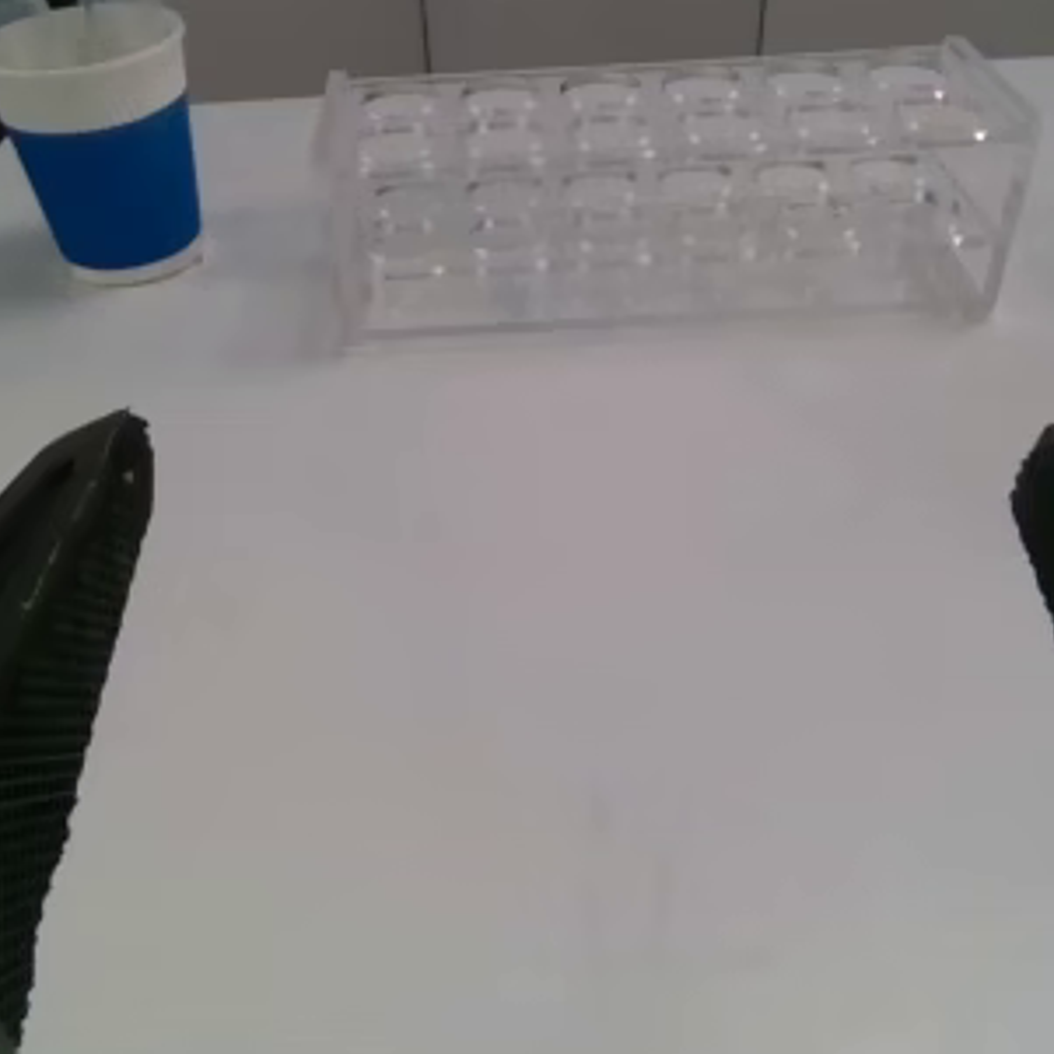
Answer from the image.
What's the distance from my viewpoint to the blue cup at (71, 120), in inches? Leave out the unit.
16.2
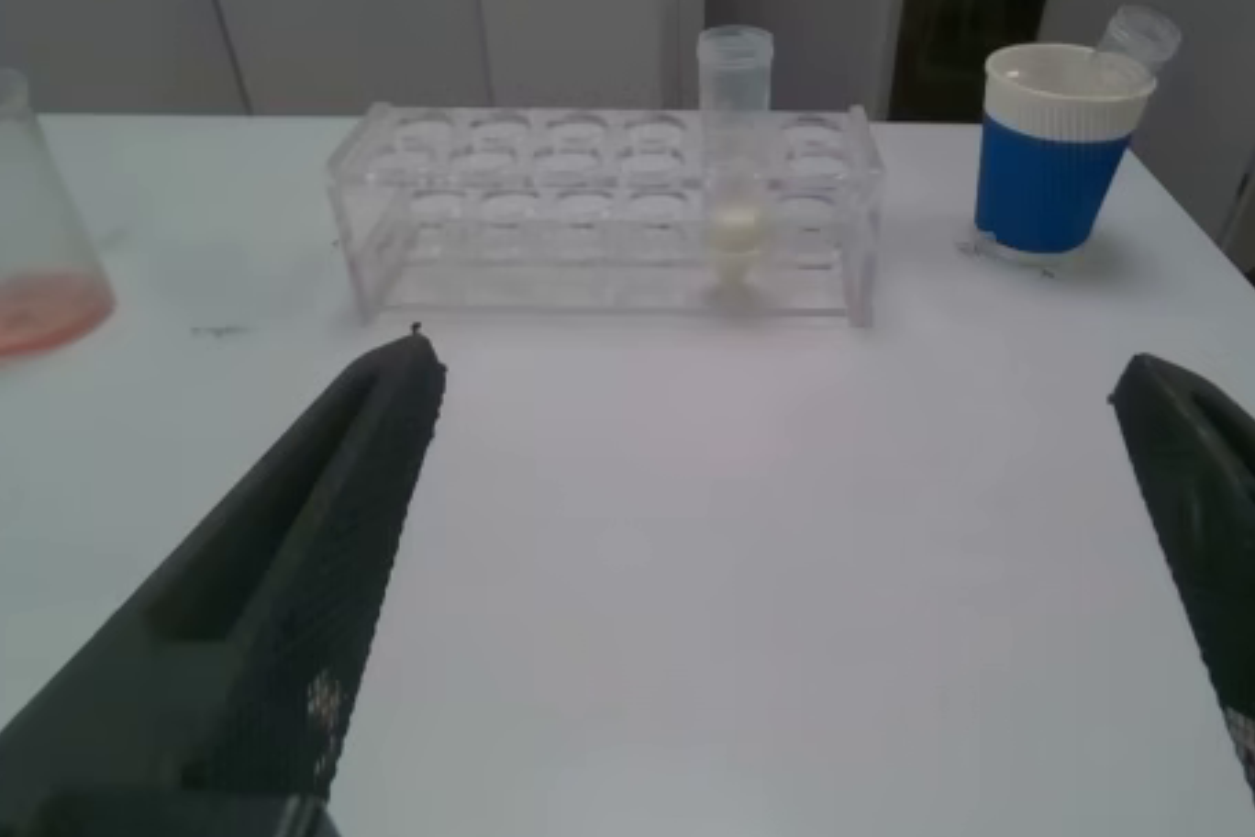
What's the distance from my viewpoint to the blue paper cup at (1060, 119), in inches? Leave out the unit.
15.8
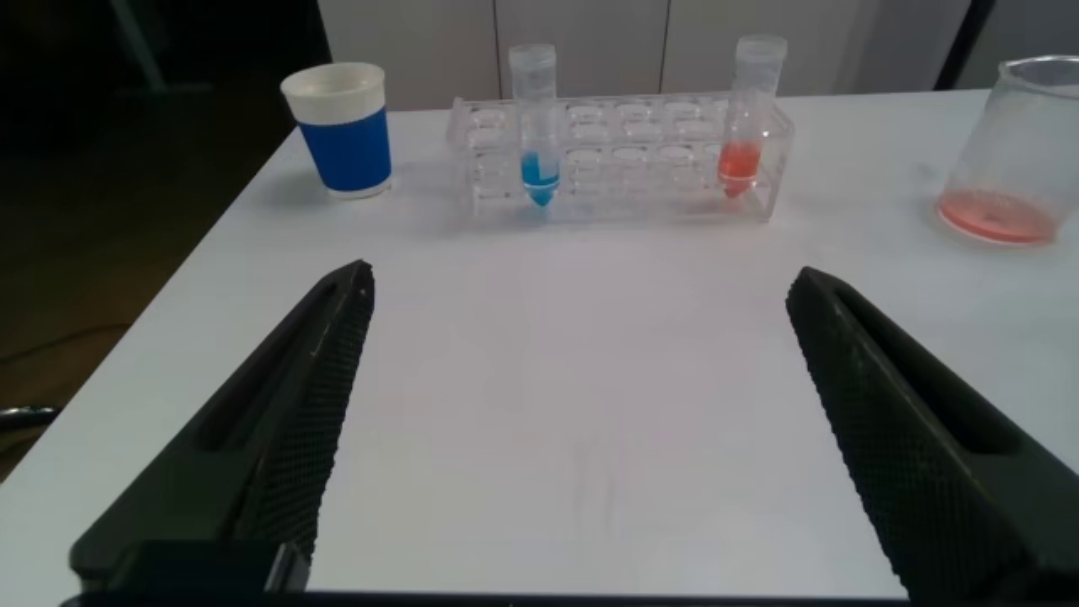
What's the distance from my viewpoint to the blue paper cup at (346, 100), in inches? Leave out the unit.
15.9
